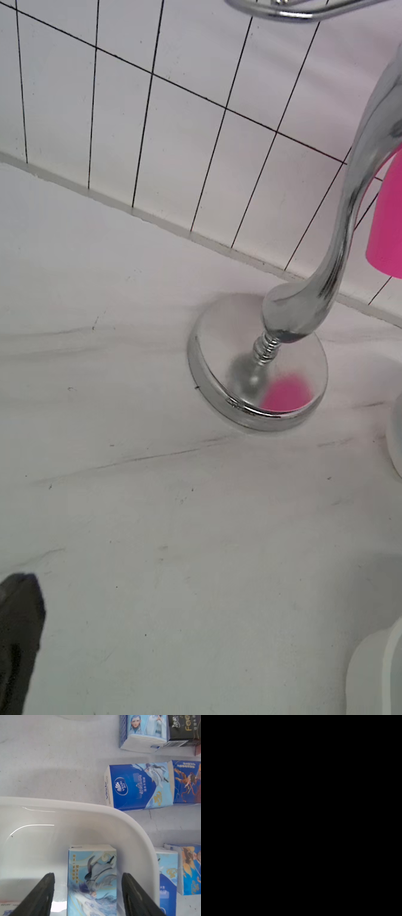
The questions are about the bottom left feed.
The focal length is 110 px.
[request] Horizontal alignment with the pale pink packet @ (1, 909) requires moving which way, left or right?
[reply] left
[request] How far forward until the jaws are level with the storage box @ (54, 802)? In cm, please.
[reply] 1.4 centimetres
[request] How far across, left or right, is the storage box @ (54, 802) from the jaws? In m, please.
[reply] left: 0.026 metres
